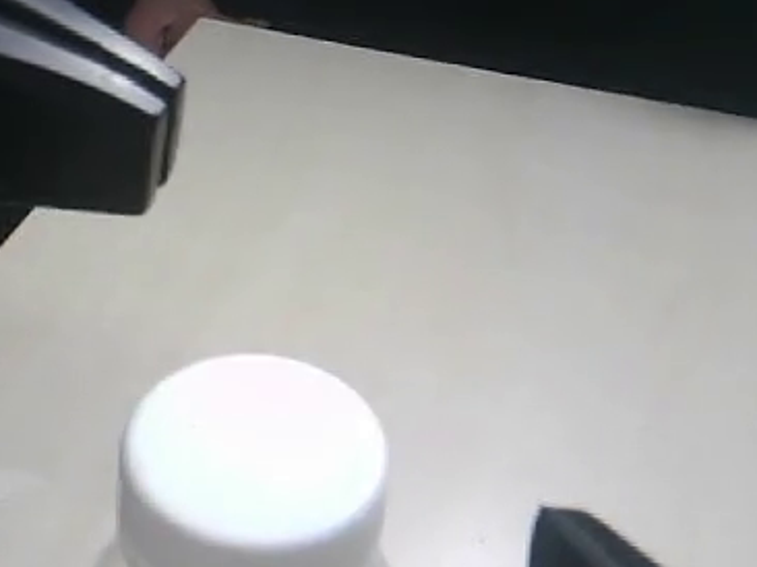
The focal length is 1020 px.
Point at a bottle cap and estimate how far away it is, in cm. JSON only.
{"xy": [253, 456], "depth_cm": 14.4}
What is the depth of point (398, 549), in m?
0.330
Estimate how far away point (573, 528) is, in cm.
11.1
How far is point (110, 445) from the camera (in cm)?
36.0
